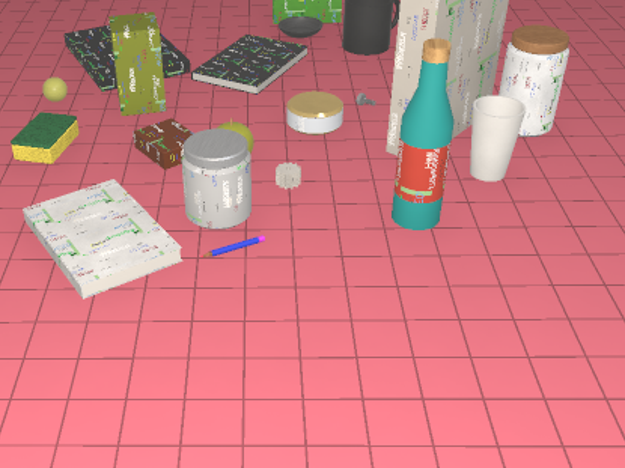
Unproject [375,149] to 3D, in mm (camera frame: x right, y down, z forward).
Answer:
(90, -122, 1197)

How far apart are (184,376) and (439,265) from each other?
339 millimetres

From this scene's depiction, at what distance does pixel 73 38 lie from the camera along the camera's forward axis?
1469mm

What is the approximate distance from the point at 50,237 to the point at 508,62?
68.3 cm

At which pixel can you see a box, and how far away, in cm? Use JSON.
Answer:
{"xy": [457, 11], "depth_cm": 108.3}

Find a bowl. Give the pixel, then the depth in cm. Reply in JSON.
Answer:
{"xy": [300, 26], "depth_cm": 157.5}

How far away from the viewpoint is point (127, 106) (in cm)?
126.2

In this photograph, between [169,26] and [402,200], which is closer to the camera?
[402,200]

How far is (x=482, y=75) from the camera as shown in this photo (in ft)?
4.03

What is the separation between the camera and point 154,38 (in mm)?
1213

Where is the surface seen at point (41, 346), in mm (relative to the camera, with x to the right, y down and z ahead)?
(-287, 120, 835)

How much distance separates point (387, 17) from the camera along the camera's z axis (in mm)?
1452

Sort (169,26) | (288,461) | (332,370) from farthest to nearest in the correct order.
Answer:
(169,26)
(332,370)
(288,461)

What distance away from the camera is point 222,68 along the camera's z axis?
1.39 metres

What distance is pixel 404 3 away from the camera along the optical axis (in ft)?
3.49

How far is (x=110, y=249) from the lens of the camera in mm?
947

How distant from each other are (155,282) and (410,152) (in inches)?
13.19

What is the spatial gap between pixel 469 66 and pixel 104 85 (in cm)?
58.7

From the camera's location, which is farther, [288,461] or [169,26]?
[169,26]
